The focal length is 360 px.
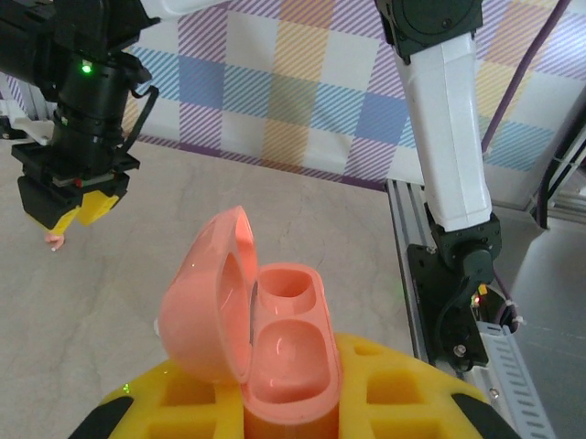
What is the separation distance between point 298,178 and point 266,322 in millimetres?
611

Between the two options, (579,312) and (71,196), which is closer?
(71,196)

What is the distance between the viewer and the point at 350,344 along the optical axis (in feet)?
0.257

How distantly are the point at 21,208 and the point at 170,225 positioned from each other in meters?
0.206

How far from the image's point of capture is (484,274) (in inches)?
15.80

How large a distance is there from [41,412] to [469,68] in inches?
18.07

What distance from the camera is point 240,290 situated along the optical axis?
87 mm

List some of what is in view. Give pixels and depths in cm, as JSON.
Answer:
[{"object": "open charging case", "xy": [275, 329], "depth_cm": 8.4}]

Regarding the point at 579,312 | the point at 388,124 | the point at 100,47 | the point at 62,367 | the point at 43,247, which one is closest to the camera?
the point at 100,47

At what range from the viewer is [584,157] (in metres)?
0.635

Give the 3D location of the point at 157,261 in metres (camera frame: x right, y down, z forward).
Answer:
(-0.169, 0.052, 0.464)

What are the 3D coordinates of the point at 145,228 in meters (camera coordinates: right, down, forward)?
(-0.203, 0.011, 0.509)

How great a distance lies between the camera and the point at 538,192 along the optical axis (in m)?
0.690

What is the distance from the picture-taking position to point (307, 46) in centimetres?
62.2

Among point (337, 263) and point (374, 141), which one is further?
point (374, 141)

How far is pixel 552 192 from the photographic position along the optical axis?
68.3cm

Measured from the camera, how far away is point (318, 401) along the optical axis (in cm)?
6.3

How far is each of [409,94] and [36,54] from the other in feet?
1.049
